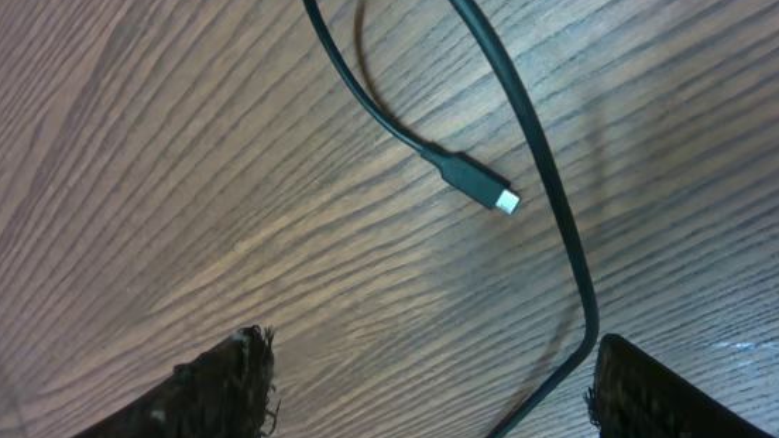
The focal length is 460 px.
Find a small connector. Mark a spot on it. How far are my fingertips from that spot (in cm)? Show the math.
Where the fingertips would meet: pixel (438, 355), depth ~ 9.5 cm
Small connector: pixel (466, 174), depth ~ 17.4 cm
Forward = object depth - fingertip depth = 17.4 - 9.5 = 7.9 cm
Right of the fingertips ~ 1.0 cm
Down from the fingertips ~ -4.0 cm
Straight-line distance = sqrt(forward**2 + right**2 + down**2) = sqrt(7.9**2 + 1.0**2 + (-4.0)**2) = 8.9 cm
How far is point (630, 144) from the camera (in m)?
0.155
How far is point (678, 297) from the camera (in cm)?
16.1
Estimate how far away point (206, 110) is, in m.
0.210
